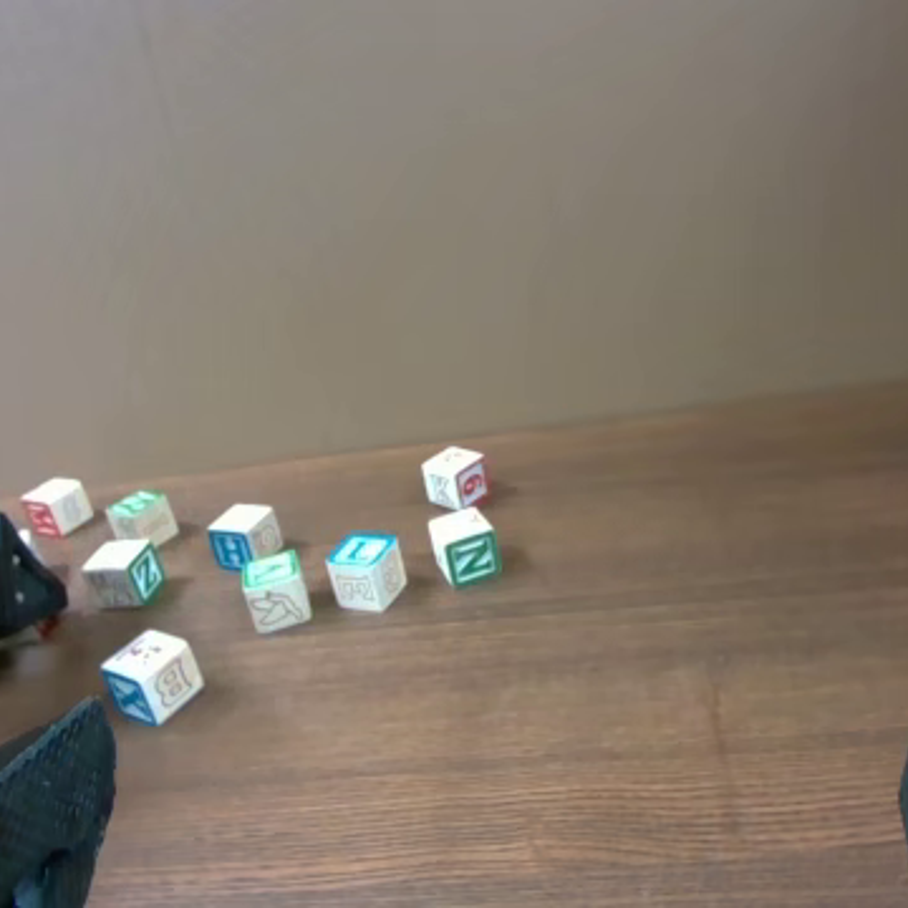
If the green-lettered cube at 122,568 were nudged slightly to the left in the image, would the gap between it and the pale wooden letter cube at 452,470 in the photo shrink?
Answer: No.
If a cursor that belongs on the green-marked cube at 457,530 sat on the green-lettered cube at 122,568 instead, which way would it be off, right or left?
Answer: Left.
